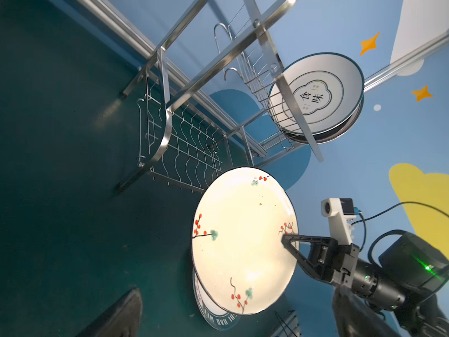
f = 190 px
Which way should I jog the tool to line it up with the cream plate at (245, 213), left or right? Right.
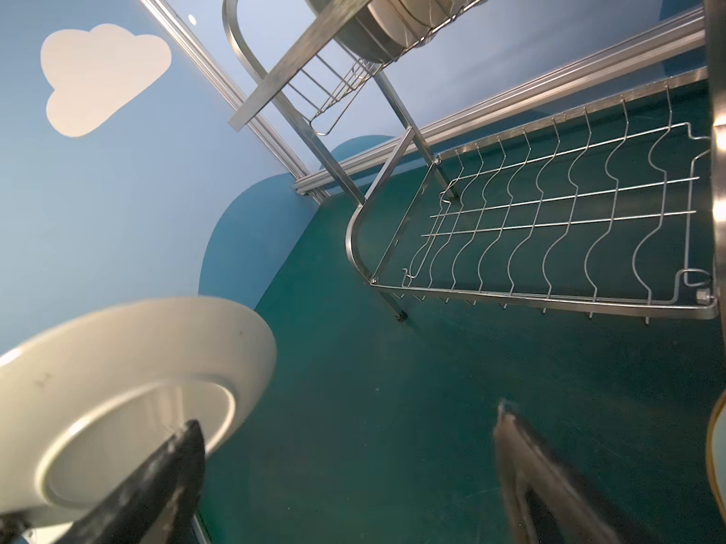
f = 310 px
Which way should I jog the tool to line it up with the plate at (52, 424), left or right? Left.
